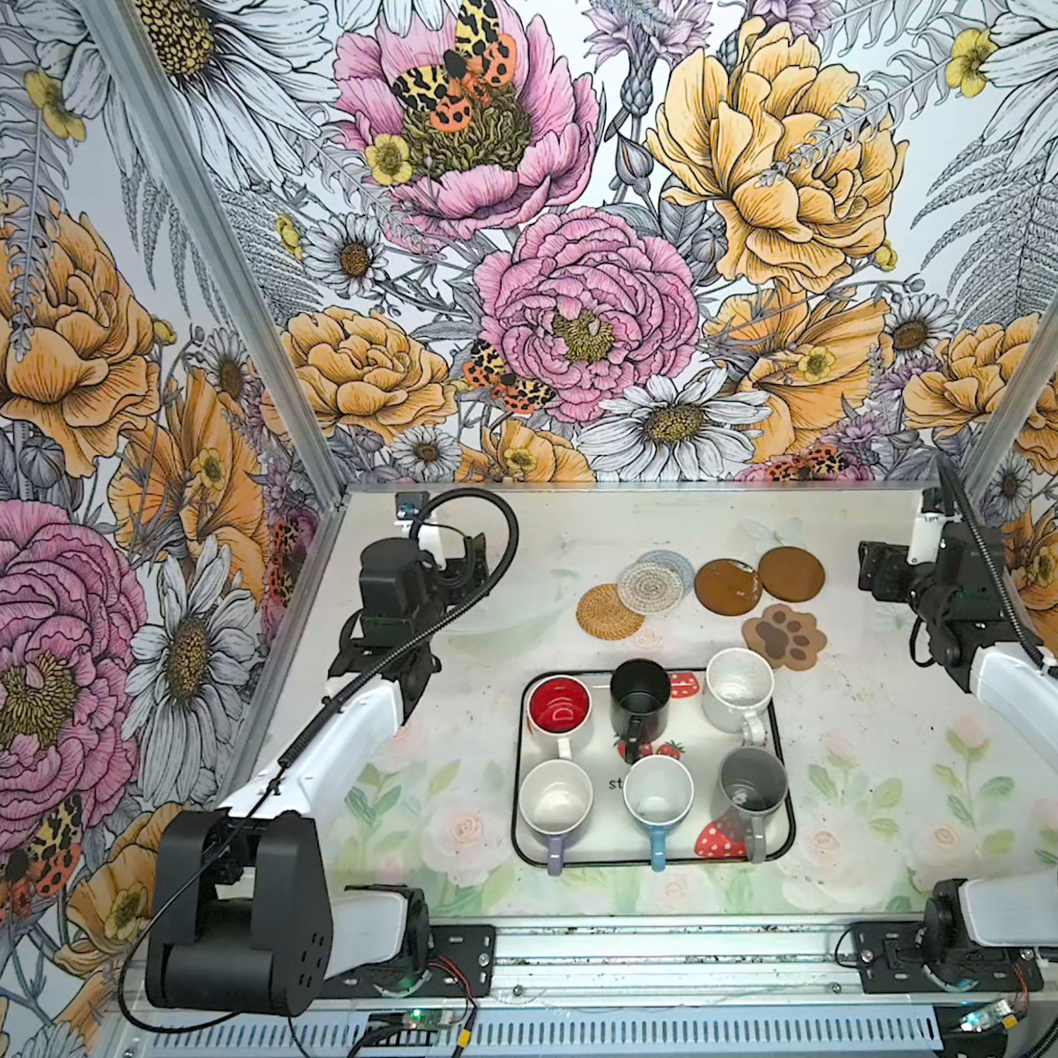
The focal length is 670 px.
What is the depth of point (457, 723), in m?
0.933
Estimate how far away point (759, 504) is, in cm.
123.8
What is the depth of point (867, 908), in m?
0.791
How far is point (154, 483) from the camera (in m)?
0.807
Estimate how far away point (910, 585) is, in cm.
78.8
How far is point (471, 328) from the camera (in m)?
1.043
